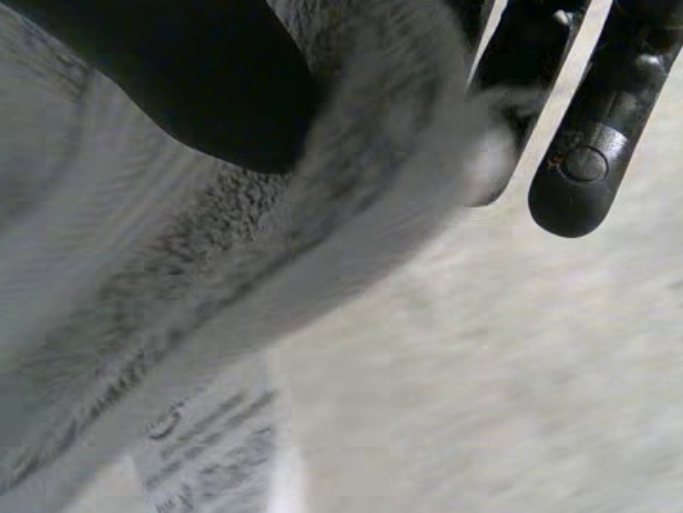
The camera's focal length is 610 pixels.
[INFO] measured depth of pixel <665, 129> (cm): 70.8
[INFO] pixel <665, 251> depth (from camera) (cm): 67.1
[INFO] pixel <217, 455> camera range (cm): 56.9
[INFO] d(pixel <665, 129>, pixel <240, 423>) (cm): 59.5
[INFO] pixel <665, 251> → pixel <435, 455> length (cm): 35.3
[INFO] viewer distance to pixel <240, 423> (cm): 57.7
